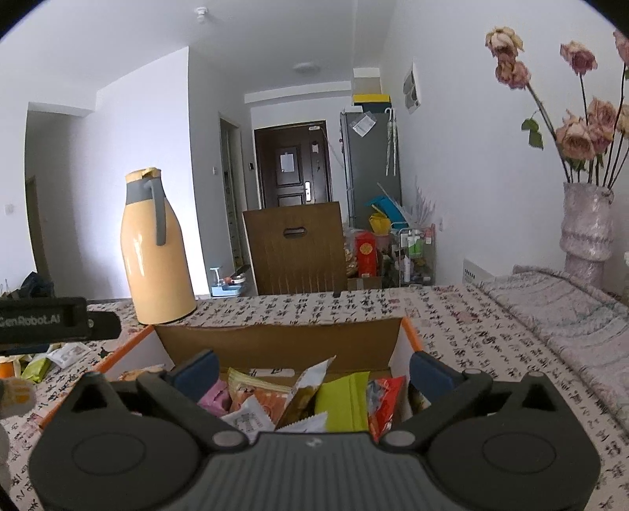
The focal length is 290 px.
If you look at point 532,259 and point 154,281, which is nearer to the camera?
point 154,281

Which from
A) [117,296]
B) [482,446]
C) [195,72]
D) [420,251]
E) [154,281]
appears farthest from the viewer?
[117,296]

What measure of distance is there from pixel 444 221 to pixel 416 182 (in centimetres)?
70.6

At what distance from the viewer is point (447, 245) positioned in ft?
5.505

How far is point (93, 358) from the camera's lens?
1.284ft

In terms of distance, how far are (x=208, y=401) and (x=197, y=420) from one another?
0.204 metres

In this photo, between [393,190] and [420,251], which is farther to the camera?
[393,190]

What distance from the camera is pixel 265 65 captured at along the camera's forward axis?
289.4 cm

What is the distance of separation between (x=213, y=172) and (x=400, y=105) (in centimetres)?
211.2

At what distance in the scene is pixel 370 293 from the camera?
1.983ft

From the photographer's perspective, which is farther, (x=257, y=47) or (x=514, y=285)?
(x=257, y=47)

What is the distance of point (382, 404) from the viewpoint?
0.798 feet

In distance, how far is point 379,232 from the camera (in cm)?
253.8

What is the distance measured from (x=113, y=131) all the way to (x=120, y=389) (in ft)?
11.717

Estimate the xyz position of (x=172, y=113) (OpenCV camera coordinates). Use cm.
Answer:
(-141.6, -168.3, 228.1)

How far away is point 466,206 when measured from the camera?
1312 mm

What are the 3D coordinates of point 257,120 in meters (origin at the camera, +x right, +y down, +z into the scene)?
(-0.972, -2.732, 4.266)

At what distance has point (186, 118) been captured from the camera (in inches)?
90.56

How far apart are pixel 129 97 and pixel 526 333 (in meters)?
3.657

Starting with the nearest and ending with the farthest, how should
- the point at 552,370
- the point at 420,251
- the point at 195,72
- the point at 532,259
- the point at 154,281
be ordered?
the point at 552,370
the point at 154,281
the point at 532,259
the point at 420,251
the point at 195,72

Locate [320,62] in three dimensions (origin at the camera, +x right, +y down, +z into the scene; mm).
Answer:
(63, -2831, 2950)

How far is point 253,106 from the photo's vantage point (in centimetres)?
415.4

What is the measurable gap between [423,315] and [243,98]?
477.3 cm
